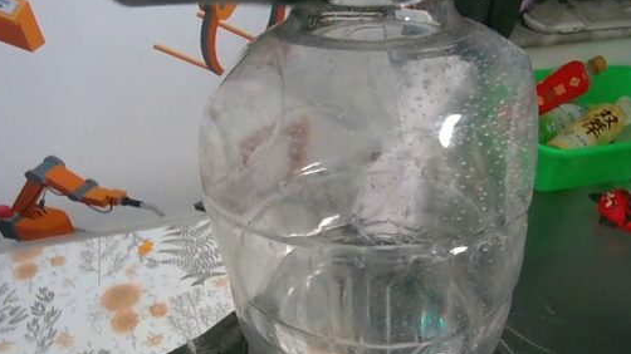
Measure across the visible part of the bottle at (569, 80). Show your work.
Actual size ~ 5.8 cm
Opposite edges: (563, 67), (577, 96)
Size in pixels = sqrt((577 - 563)**2 + (96 - 67)**2) = 32 px
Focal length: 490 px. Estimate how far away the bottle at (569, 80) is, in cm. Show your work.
Depth = focal length * actual size / size in pixels = 490 * 5.8 / 32 = 88.8 cm
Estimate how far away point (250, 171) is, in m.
0.076
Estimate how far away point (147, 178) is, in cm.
72.9
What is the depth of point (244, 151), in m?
0.077
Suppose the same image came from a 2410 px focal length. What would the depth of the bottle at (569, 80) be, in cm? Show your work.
Depth = focal length * actual size / size in pixels = 2410 * 5.8 / 32 = 436.8 cm
